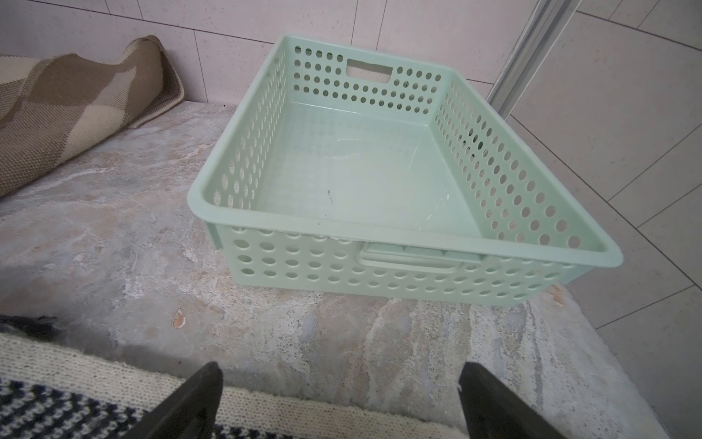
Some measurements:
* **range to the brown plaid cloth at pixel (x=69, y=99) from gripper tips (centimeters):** 39
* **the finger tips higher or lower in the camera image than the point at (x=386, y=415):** higher
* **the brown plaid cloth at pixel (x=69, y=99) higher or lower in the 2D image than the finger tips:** higher
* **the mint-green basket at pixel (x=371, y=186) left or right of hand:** right
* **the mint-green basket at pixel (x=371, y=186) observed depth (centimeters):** 28
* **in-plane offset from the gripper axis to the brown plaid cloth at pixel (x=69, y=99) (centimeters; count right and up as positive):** [-30, 8]
